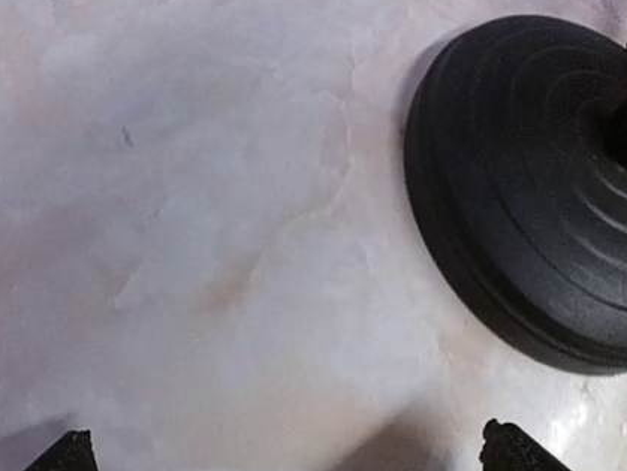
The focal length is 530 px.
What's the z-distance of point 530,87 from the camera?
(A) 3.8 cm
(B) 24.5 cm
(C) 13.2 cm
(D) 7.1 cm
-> C
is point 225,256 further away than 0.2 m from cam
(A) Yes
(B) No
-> B
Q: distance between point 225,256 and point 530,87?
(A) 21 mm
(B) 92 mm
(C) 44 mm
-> B
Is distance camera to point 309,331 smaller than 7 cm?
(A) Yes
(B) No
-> B
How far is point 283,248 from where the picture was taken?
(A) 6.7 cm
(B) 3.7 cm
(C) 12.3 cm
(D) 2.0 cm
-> C
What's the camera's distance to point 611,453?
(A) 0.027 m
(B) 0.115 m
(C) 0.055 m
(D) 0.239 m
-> B
